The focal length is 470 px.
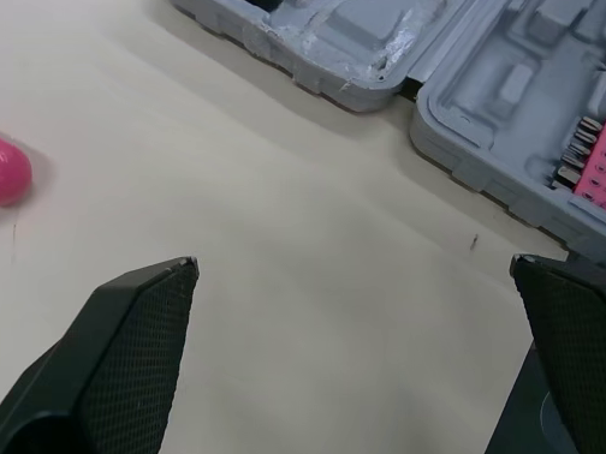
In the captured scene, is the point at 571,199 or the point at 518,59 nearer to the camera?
the point at 571,199

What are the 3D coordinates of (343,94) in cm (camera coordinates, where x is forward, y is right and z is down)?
(19.3, 1.6, -5.4)

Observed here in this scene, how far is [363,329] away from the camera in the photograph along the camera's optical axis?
0.535 ft

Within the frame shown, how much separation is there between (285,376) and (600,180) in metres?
0.139

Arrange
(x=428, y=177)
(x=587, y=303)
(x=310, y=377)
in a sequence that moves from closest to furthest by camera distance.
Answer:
1. (x=587, y=303)
2. (x=310, y=377)
3. (x=428, y=177)

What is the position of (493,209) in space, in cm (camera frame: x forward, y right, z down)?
(18.8, 7.7, -0.7)

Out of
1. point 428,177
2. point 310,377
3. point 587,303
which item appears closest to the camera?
point 587,303

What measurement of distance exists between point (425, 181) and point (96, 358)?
0.155 metres

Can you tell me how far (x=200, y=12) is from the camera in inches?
8.16

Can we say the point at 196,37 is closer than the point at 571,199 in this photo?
No

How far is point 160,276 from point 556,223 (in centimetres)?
15.0

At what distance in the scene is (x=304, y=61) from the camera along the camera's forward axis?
19.1 cm

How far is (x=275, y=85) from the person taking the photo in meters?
0.206

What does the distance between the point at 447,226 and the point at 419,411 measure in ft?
0.234

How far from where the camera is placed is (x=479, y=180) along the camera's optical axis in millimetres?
183

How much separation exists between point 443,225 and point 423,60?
7.0cm

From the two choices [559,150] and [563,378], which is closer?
[563,378]

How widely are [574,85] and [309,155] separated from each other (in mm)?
128

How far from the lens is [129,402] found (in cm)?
6.8

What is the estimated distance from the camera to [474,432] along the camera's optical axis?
15.1 cm

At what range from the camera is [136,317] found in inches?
2.81

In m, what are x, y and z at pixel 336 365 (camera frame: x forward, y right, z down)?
(0.156, 0.011, 0.046)

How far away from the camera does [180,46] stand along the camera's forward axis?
21.4cm
